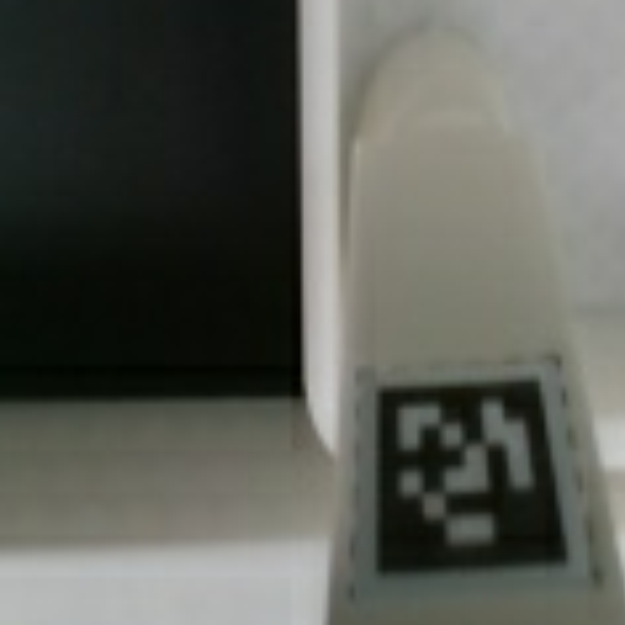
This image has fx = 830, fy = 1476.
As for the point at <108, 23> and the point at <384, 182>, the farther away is the point at <108, 23>.
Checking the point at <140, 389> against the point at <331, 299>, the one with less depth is the point at <331, 299>.
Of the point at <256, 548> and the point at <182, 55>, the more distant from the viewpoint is the point at <182, 55>.
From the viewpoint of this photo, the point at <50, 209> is 180 mm away.
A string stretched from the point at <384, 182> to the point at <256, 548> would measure 41 mm.
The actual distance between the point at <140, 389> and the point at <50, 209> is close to 28 mm.
